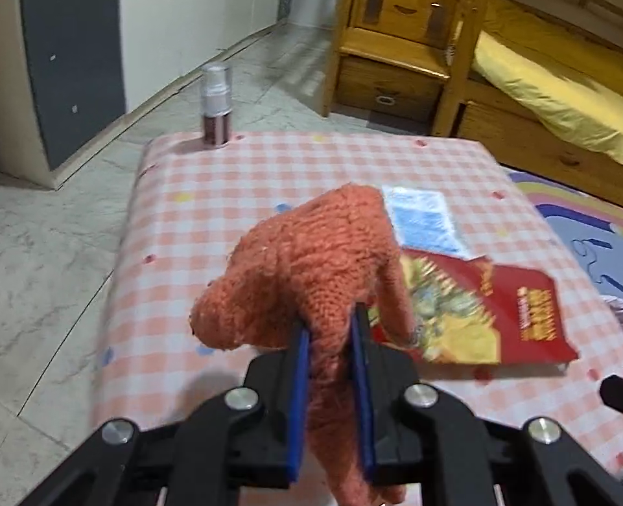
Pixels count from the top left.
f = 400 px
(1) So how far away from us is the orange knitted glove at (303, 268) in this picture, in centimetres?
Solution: around 11.7 centimetres
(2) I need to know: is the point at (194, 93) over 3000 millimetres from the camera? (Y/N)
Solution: N
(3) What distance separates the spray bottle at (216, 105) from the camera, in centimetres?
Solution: around 41.1 centimetres
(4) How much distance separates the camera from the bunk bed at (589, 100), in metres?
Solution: around 1.189 metres
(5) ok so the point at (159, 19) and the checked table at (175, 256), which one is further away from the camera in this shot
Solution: the point at (159, 19)
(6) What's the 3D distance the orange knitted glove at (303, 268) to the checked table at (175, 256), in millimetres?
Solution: around 234 millimetres
